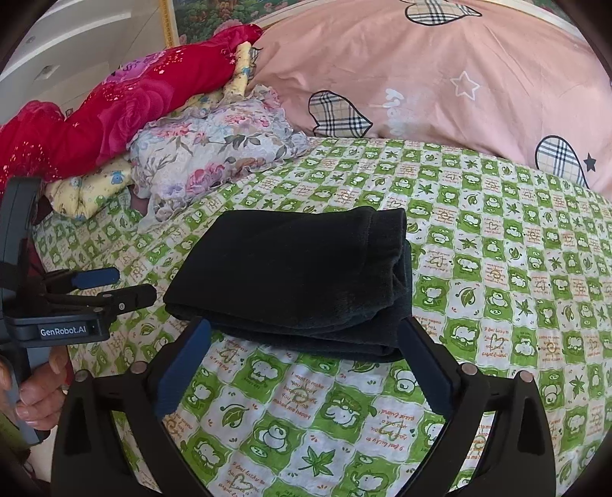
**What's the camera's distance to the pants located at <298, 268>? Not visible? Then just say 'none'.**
About 19.7 centimetres.

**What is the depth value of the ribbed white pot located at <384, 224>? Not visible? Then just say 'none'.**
none

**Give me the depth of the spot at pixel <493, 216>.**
About 27.1 centimetres.

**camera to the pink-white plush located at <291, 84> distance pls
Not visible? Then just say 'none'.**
none

